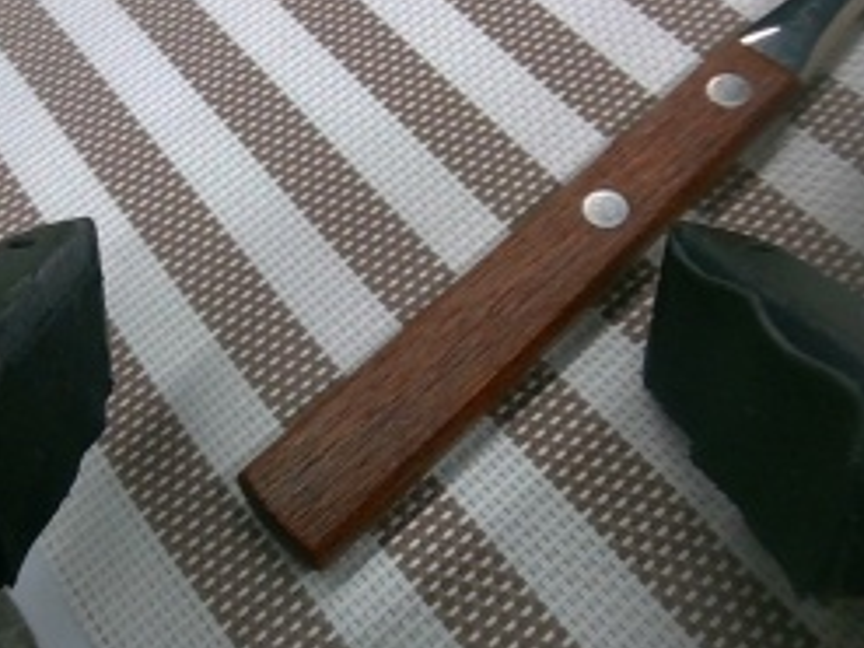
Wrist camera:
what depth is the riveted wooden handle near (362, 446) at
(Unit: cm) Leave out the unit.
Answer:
9.5
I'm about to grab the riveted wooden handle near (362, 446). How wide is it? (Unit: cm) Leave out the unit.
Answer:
1.3
